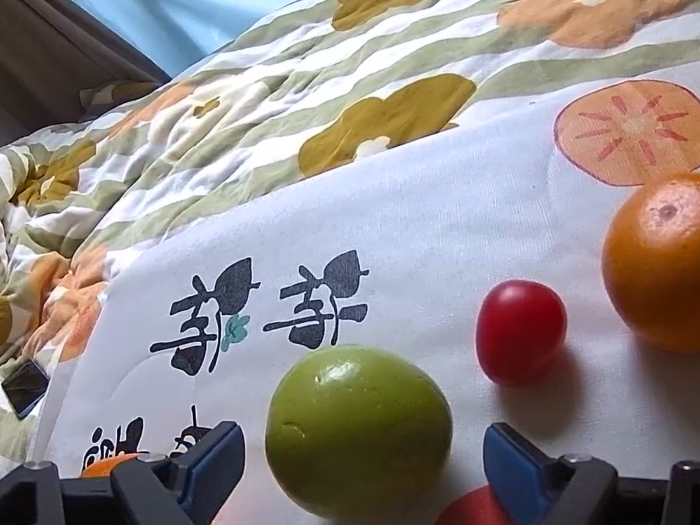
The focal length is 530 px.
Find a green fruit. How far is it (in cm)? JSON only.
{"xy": [359, 426], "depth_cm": 12.3}
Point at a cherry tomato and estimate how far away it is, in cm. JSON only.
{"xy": [522, 318], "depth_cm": 15.9}
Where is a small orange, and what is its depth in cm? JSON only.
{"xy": [690, 251], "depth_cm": 12.5}
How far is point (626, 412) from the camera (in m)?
0.147
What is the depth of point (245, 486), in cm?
19.5
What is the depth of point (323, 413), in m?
0.126
